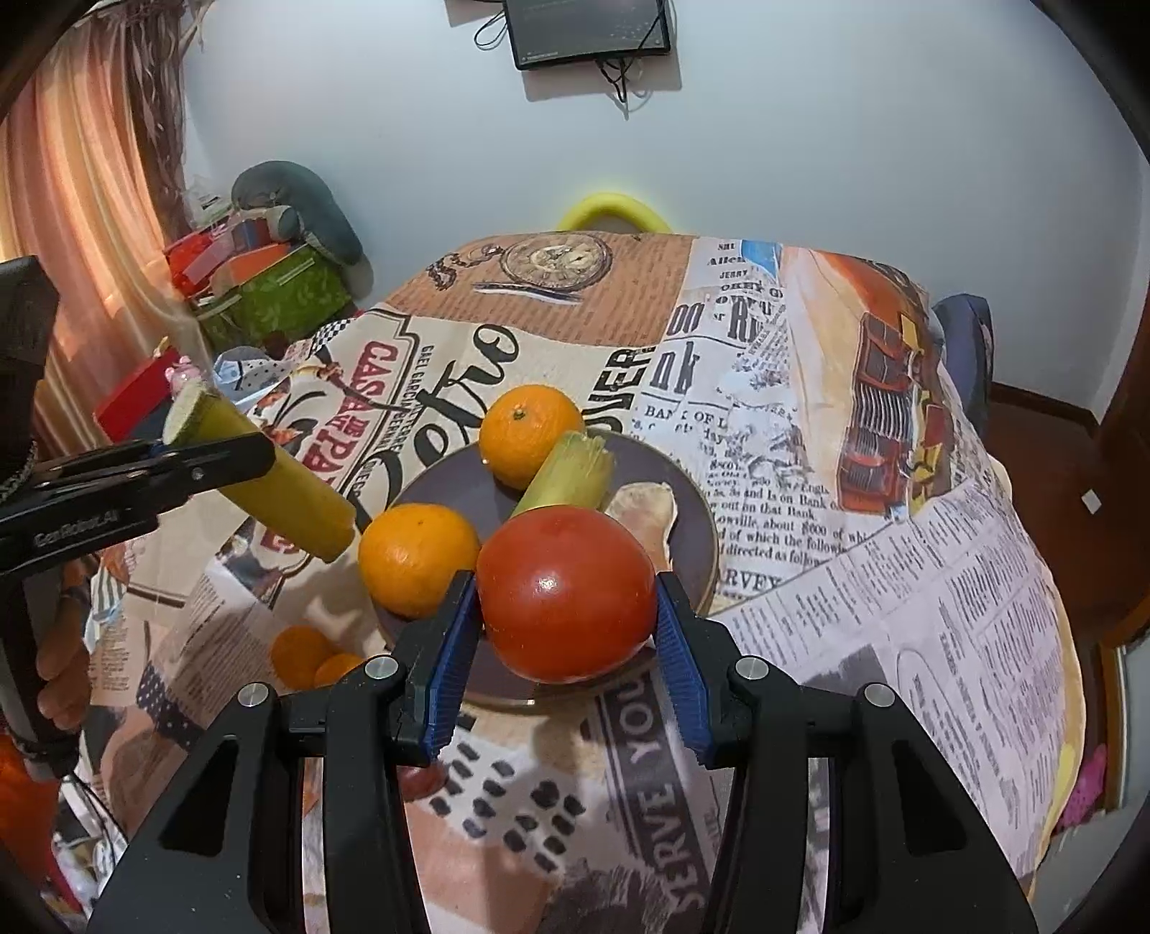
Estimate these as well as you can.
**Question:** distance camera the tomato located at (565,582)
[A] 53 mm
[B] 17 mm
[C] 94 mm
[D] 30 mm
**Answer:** C

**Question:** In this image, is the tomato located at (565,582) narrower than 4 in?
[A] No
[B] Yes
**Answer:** B

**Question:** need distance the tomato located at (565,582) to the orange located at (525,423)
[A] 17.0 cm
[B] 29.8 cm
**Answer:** A

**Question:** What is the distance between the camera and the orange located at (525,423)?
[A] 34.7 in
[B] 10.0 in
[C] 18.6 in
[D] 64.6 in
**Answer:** B

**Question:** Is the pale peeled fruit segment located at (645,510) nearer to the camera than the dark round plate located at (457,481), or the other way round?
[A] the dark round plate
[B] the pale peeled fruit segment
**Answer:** B

